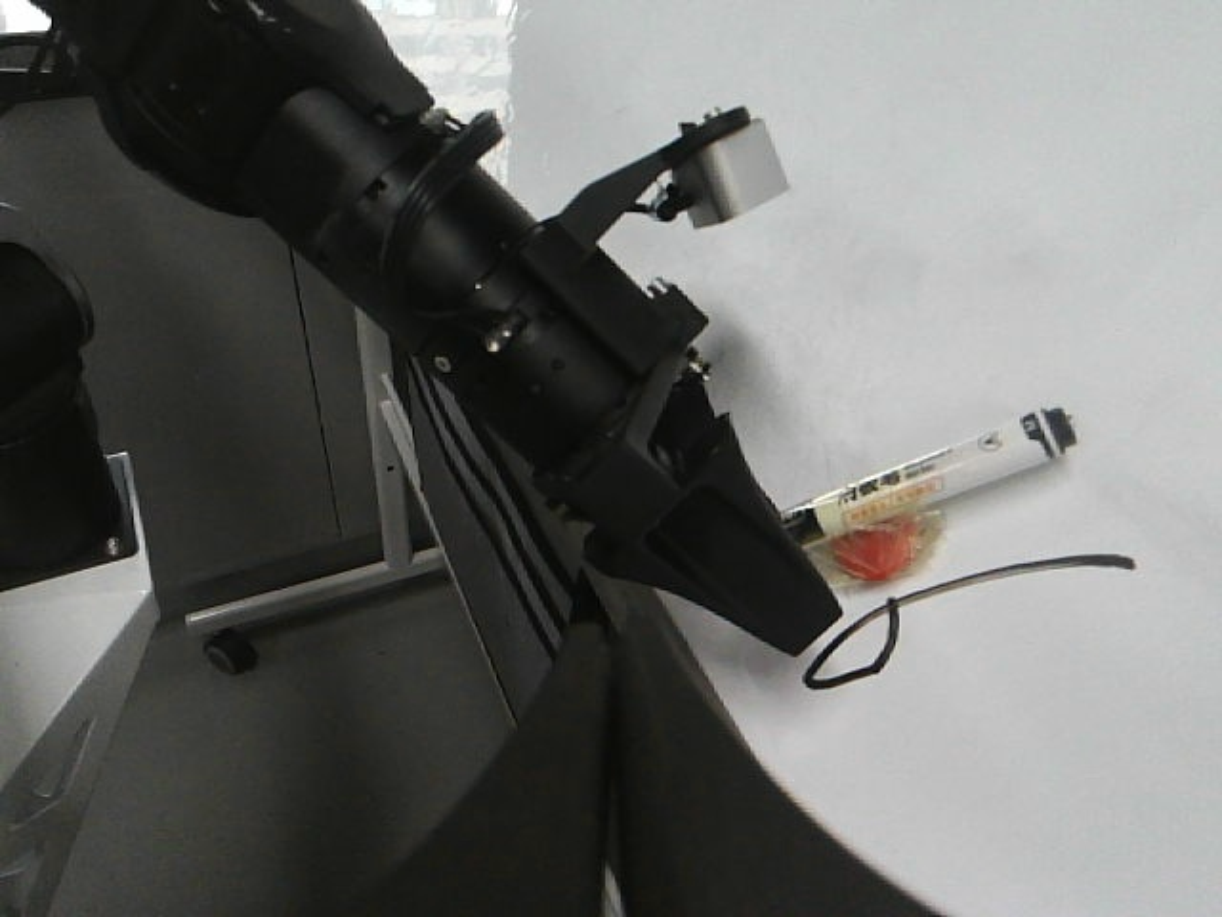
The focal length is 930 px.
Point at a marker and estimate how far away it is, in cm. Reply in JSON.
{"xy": [1037, 438], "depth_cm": 28.4}
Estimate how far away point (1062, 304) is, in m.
0.30
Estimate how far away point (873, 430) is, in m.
0.32
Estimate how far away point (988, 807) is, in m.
0.26
